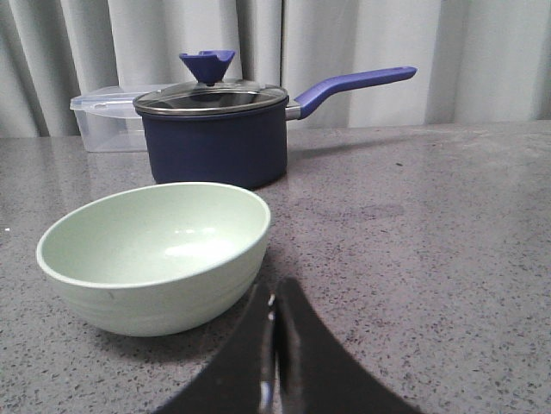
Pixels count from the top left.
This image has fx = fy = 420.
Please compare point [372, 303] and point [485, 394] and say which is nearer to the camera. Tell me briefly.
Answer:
Point [485, 394], I think.
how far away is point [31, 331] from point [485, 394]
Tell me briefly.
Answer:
The distance is about 25.1 centimeters.
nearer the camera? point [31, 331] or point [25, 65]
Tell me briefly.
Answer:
Point [31, 331], it seems.
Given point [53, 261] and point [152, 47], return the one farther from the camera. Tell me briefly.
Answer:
Point [152, 47] is the more distant one.
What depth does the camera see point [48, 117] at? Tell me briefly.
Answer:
It's roughly 72.5 centimeters from the lens.
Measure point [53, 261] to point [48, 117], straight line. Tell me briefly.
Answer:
Looks like 57.7 centimeters.
